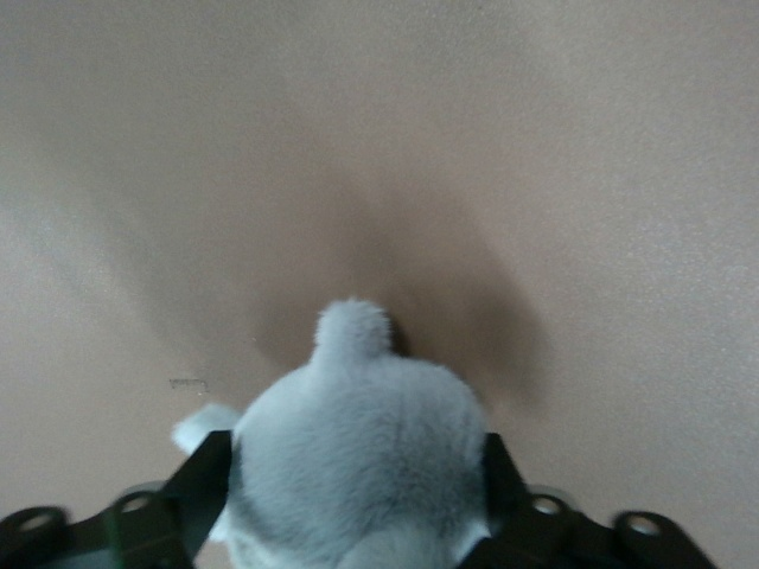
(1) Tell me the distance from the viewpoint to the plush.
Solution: 12.0 cm
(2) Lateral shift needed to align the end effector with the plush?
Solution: Right 0.4 cm
